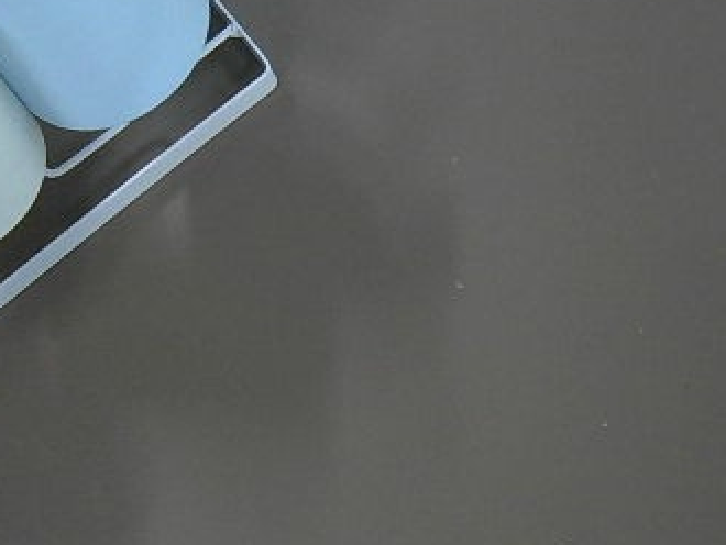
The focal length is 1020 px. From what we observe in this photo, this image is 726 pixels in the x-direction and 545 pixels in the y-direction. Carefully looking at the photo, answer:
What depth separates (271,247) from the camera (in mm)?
420

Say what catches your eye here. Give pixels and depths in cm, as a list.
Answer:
- cup rack [80, 238]: 42.8 cm

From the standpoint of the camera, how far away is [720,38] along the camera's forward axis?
417 millimetres

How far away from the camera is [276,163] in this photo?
428 mm

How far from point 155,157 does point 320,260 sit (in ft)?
0.276

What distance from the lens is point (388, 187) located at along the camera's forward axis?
420mm

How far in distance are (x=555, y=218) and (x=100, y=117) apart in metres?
0.177

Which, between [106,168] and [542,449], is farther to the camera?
[106,168]

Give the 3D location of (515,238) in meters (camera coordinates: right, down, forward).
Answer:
(0.061, -0.013, 0.407)

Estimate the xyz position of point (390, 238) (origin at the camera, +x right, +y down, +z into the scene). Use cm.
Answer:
(1.1, -1.4, 41.4)

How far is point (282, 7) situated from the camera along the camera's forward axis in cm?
44.5

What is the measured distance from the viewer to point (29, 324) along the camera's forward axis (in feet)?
1.396

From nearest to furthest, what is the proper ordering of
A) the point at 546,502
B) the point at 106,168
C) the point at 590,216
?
the point at 546,502
the point at 590,216
the point at 106,168

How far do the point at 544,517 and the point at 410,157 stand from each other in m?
0.154

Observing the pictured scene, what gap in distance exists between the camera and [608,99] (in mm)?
417

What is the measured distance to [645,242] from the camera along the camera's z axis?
0.400 m

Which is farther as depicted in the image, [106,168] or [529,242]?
[106,168]

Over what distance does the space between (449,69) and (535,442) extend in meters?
0.158
